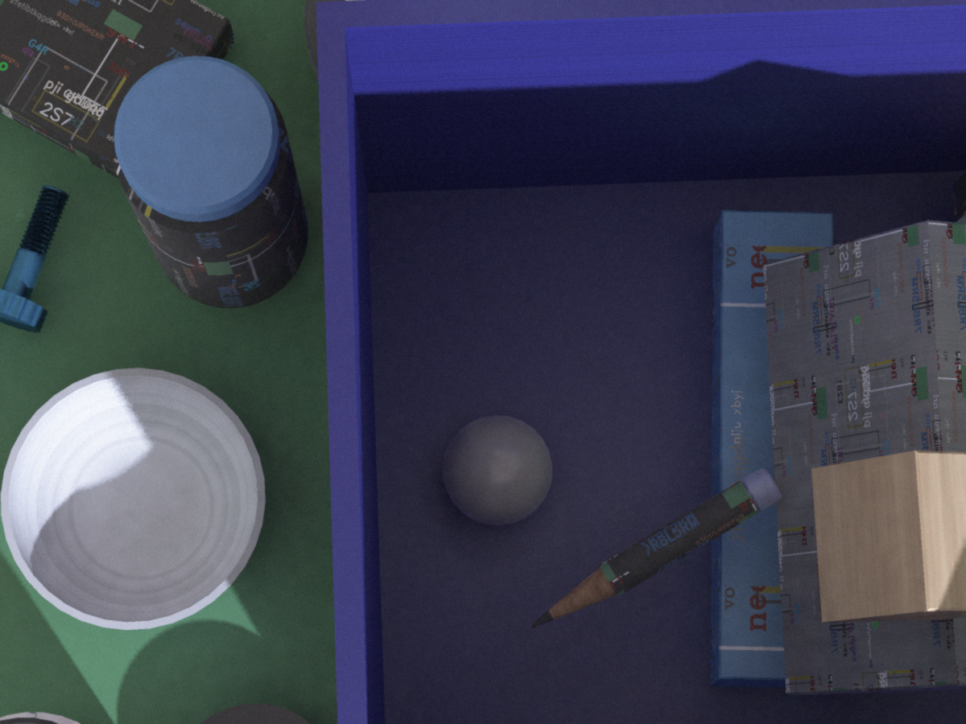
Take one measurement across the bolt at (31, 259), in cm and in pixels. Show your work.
Real span: about 5.9 cm
Opposite edges: (18, 328), (46, 185)
Span in the image = sqrt((46 - 18)^2 + (328 - 185)^2) = 146 px
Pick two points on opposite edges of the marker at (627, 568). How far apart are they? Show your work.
Real span: about 10.4 cm
Opposite edges: (532, 626), (773, 482)
Span in the image = sqrt((773 - 532)^2 + (626 - 482)^2) = 281 px
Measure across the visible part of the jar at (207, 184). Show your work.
Real span: about 6.0 cm
Opposite edges: (138, 218), (290, 144)
Span in the image = sqrt((290 - 138)^2 + (218 - 144)^2) = 169 px
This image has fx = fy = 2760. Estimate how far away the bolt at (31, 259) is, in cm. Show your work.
Depth = focal length * real span / span in the image = 2760 * 5.9 / 146 = 111.5 cm
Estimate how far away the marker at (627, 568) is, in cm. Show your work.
Depth = focal length * real span / span in the image = 2760 * 10.4 / 281 = 102.1 cm
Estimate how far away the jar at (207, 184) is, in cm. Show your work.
Depth = focal length * real span / span in the image = 2760 * 6.0 / 169 = 98.0 cm
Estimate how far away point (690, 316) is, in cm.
110.9
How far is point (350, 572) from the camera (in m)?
0.87
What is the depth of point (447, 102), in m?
0.99
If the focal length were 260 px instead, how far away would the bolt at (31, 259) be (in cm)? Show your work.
Depth = focal length * real span / span in the image = 260 * 5.9 / 146 = 10.5 cm
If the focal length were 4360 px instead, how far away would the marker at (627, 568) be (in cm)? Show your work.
Depth = focal length * real span / span in the image = 4360 * 10.4 / 281 = 161.4 cm
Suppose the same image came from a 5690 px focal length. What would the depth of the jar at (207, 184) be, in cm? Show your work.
Depth = focal length * real span / span in the image = 5690 * 6.0 / 169 = 202.0 cm
